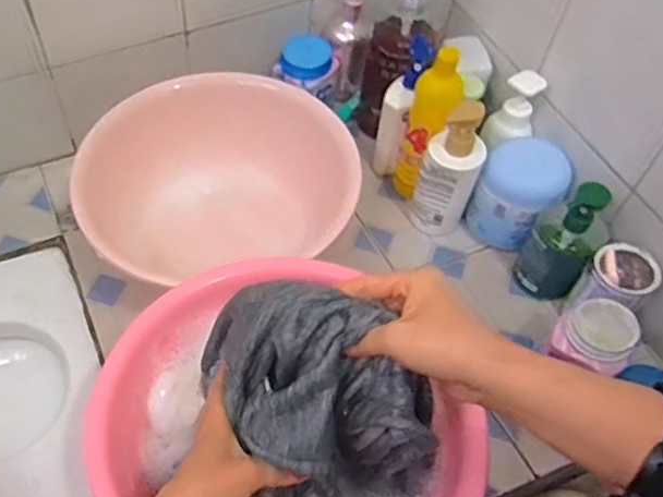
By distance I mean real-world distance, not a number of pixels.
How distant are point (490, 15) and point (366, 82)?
183mm

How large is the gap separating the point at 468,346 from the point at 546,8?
57.1cm

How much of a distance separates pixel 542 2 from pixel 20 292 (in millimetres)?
759

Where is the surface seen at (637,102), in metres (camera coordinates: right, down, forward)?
(0.324, -0.154, 0.786)

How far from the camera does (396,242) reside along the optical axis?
917mm

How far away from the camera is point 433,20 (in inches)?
40.09

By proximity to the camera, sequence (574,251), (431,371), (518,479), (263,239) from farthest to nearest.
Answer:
(263,239), (574,251), (518,479), (431,371)

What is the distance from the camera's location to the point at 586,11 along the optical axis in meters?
0.813

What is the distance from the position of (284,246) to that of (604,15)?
0.455 metres

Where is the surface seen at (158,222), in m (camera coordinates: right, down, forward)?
(-0.239, -0.034, 0.862)

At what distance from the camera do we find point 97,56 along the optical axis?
88.2 cm

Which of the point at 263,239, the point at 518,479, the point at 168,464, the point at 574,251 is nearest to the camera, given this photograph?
the point at 168,464

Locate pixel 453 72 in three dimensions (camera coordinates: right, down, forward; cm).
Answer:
(13.5, -20.4, 81.8)

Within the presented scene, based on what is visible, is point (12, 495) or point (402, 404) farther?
point (12, 495)

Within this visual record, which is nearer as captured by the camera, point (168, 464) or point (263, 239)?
point (168, 464)

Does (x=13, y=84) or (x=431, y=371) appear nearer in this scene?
(x=431, y=371)

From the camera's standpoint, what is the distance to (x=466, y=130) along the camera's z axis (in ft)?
2.694

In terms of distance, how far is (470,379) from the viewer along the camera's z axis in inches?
16.98

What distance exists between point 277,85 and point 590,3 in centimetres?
36.3

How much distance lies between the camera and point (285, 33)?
994 mm

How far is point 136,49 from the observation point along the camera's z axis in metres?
0.907

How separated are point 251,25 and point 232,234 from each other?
302 millimetres

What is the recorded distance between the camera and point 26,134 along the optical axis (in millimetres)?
908
